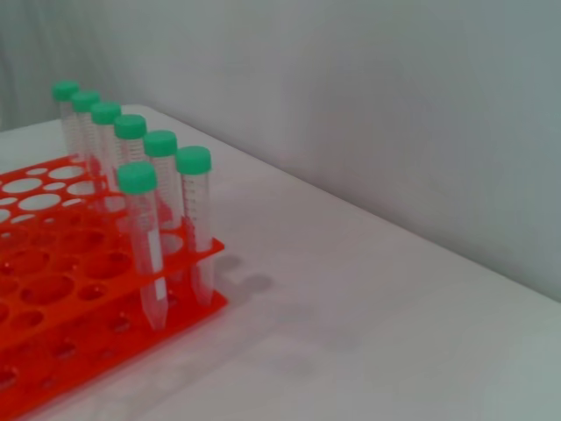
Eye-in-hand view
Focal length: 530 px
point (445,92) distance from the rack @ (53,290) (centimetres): 32.5
